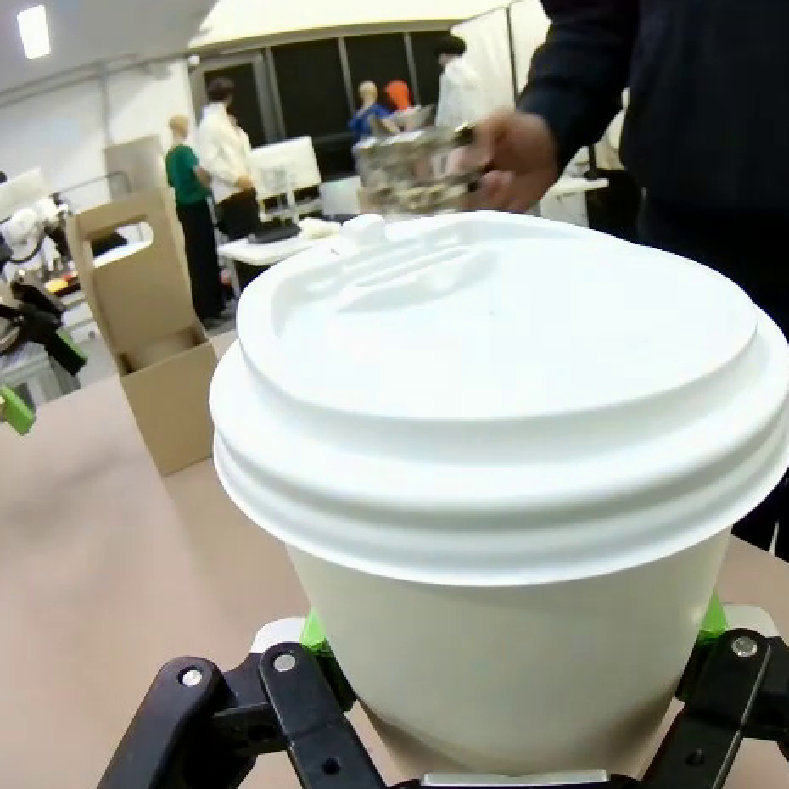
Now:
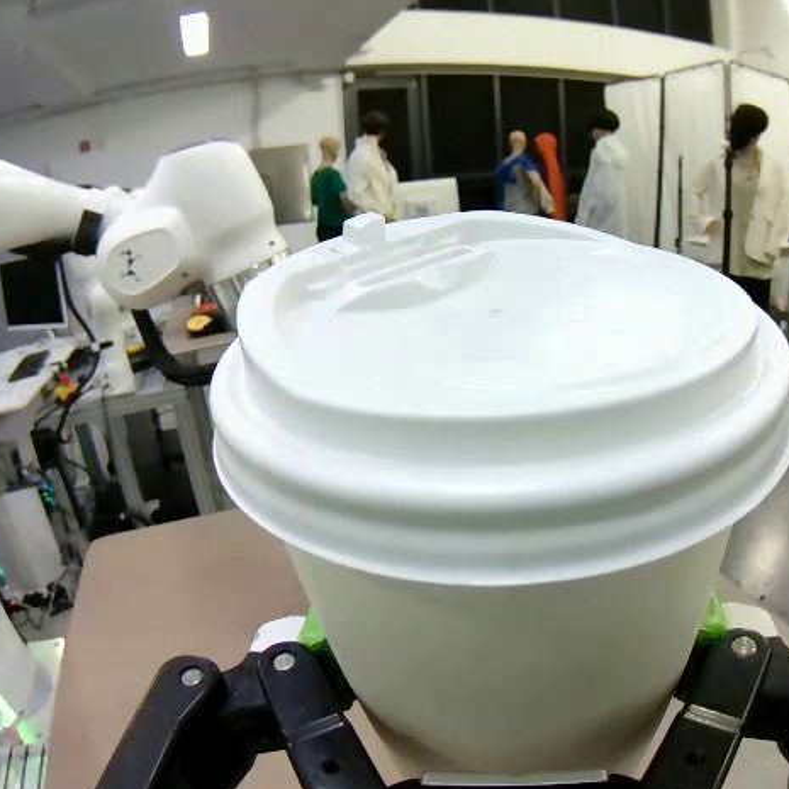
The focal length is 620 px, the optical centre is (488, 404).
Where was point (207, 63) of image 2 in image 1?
[52, 65]
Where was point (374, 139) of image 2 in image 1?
[221, 106]
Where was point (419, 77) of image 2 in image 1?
[264, 50]
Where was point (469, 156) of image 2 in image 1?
[322, 119]
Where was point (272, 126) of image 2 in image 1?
[123, 121]
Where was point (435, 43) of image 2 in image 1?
[276, 12]
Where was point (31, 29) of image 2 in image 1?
out of view
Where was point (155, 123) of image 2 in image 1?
[6, 137]
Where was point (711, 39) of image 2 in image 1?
out of view
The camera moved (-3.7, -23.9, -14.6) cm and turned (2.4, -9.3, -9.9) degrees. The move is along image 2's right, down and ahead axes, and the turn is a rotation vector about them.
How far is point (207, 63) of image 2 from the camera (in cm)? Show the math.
Same point in image 1: (52, 65)
Lens distortion: too large to triangulate
Depth by eye ≈ 470.8 cm
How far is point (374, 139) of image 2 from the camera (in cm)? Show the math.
Same point in image 1: (221, 106)
Lens distortion: too large to triangulate
Depth by eye ≈ 411.6 cm
